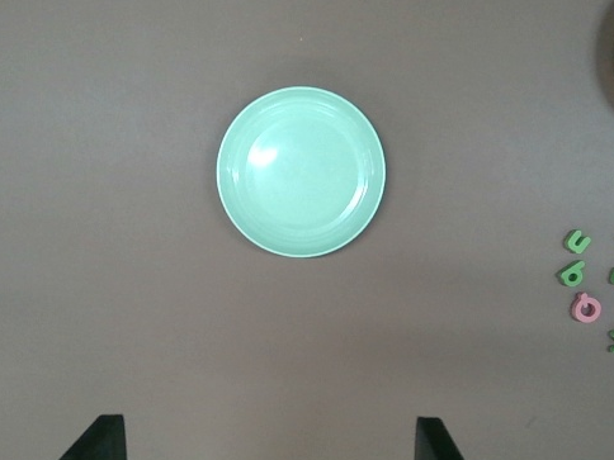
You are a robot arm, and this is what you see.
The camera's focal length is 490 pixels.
<question>Would the spot at (x=136, y=256) be more than 33 in from the camera in this shot? (Y/N)</question>
<answer>N</answer>
<question>For this image, determine the depth of the spot at (x=357, y=281). (in inches) Digits only.</question>
<answer>24.5</answer>
<question>Tell me how far into the scene the spot at (x=72, y=259) sits, measured from the camera. (in inches) Digits only.</question>
<answer>24.4</answer>
<question>Depth to the spot at (x=376, y=266), please. (in inches) Digits only.</question>
<answer>24.5</answer>
